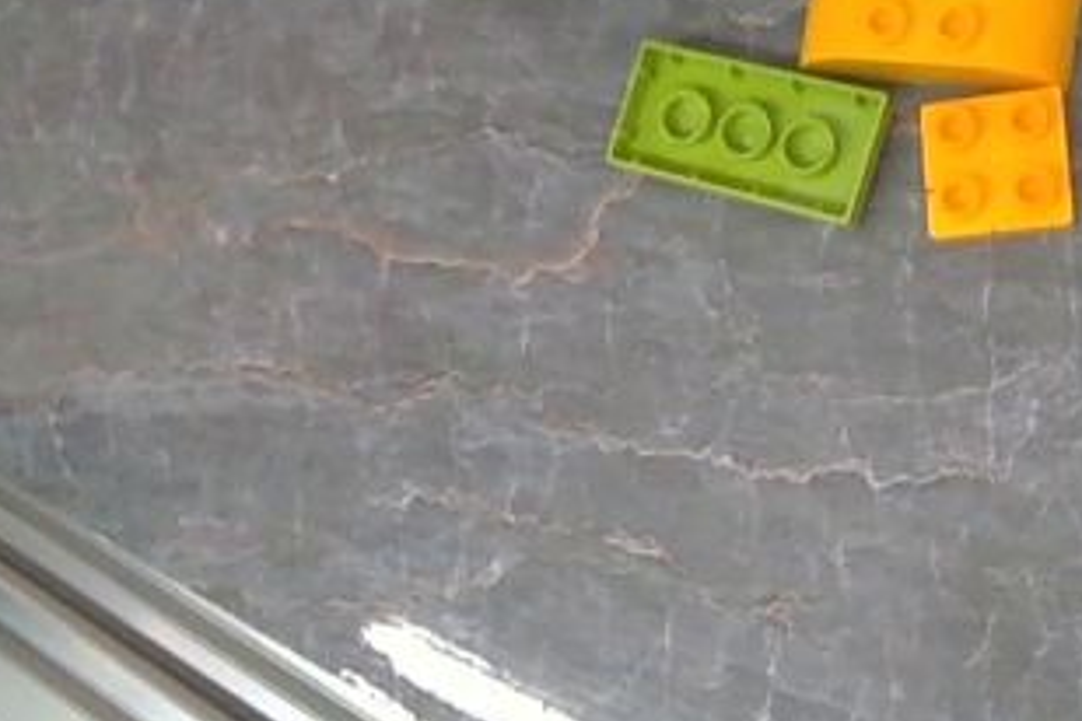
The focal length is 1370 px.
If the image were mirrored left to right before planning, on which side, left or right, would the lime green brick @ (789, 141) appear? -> left
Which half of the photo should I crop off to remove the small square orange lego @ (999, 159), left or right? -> right
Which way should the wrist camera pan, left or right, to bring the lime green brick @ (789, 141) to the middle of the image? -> right
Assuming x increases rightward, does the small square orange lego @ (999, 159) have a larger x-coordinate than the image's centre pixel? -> yes
